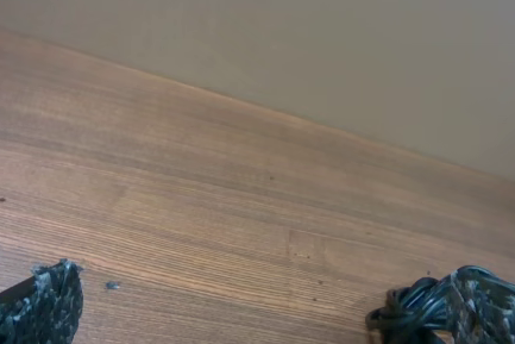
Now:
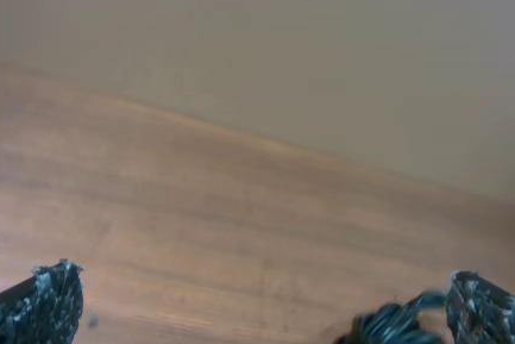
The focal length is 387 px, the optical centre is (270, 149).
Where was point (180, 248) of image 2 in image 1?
[200, 214]
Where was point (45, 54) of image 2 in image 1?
[58, 19]
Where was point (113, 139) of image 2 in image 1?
[128, 106]
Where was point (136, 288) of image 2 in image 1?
[155, 252]
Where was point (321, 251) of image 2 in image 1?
[347, 224]
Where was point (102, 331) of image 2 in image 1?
[120, 295]
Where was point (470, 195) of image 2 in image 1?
[496, 176]
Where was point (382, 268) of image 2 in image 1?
[411, 243]
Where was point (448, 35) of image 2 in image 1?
[482, 2]
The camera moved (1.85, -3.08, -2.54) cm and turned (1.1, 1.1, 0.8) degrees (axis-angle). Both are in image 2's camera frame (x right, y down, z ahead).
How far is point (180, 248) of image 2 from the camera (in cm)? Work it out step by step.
In image 1: (200, 214)
Lens distortion: small
Corrected for the turn = (200, 214) rotated by (-1.1, -1.1, -0.8) degrees = (193, 223)
Shift in y = 223 - 248 = -25 px
Pixels from centre = 223 - 149 = 74 px
Depth = (focal length · move down - pixels from centre · move ahead) / shift = (387 · (-3.08) - 74 · (-2.54)) / (-25) = (-1191.96 - (-187.96)) / (-25) = -1004 / (-25) = 40.2 cm
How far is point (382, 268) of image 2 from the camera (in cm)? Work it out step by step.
In image 1: (411, 243)
Lens distortion: small
Corrected for the turn = (411, 243) rotated by (-1.1, -1.1, -0.8) degrees = (405, 248)
Shift in x = 405 - 382 = 23 px
Pixels from centre = 405 - 270 = 135 px
Depth = (focal length · move right - pixels from centre · move ahead) / shift = (387 · 1.85 - 135 · (-2.54)) / 23 = (715.95 - (-342.9)) / 23 = 1058.85 / 23 = 46.0 cm
